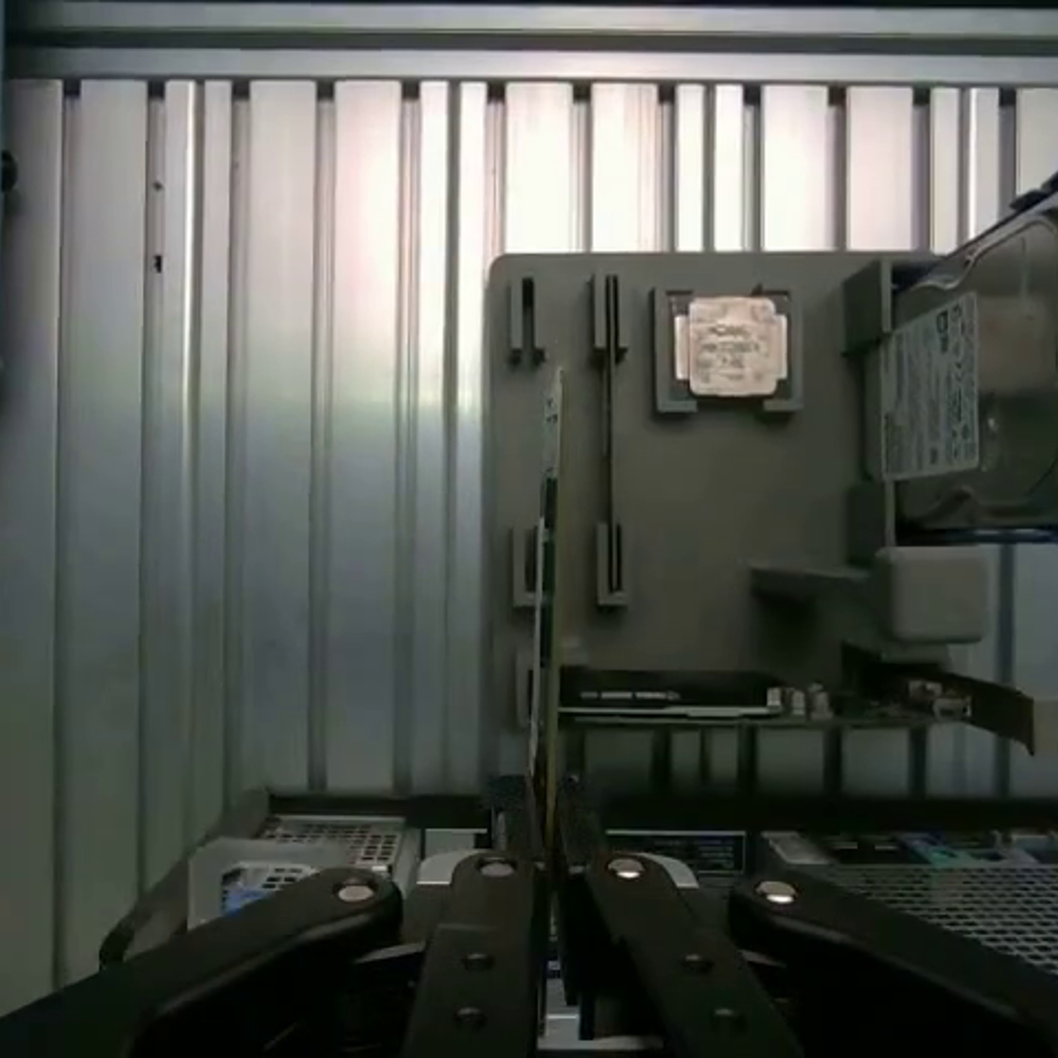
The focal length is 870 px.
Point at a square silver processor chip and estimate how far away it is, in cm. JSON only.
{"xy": [735, 331], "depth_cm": 37.8}
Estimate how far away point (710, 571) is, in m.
0.39
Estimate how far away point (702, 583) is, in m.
0.39
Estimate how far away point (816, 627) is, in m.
0.39
